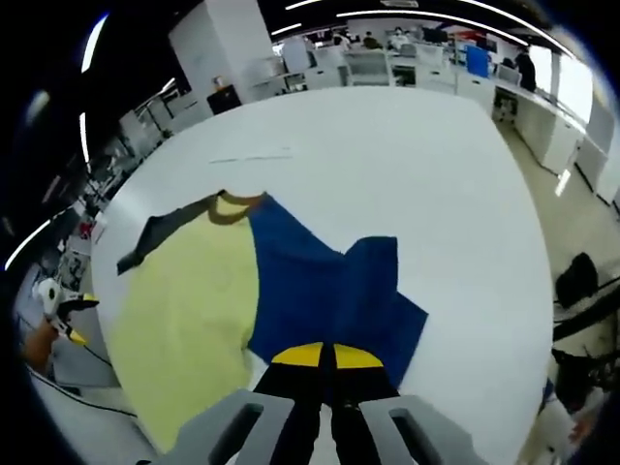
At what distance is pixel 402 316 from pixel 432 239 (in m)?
0.092

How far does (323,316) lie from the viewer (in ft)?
0.603

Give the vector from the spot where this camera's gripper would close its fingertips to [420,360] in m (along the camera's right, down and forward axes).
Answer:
(0.074, 0.041, 0.013)

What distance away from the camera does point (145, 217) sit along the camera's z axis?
43.6 cm

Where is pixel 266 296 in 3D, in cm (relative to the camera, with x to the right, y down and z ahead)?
(-5.6, 5.2, 20.7)

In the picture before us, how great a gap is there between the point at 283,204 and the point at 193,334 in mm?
214

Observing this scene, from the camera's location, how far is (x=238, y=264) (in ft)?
0.784

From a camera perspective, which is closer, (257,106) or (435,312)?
(435,312)

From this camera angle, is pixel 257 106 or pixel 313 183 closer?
pixel 313 183

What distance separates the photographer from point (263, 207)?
282 millimetres

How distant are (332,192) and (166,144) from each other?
1.582 meters

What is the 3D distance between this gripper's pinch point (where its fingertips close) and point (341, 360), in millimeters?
41

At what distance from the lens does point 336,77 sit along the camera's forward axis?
61.24 inches

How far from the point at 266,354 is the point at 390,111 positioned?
0.518 metres

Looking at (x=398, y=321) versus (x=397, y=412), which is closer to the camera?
(x=397, y=412)

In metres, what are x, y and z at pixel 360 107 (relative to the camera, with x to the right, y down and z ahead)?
(0.103, -0.362, 0.431)

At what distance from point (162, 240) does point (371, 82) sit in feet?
6.953

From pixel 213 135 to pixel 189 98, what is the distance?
10.835ft

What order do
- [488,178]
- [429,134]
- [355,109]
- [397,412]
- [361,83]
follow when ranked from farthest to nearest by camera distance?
[361,83] → [355,109] → [429,134] → [488,178] → [397,412]

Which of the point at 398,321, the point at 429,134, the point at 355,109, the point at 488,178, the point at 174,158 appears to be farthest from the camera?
the point at 174,158

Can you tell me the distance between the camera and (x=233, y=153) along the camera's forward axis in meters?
0.448

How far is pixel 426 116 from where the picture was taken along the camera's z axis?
0.346 m

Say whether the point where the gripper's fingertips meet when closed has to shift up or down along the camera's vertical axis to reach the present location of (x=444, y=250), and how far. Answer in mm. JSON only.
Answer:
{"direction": "up", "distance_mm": 53}

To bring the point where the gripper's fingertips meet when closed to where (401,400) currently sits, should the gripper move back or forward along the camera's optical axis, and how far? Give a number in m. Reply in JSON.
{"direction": "back", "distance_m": 0.075}

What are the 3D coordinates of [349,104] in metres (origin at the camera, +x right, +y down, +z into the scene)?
(0.078, -0.393, 0.457)

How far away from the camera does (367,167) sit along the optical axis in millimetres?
286

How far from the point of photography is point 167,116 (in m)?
3.074
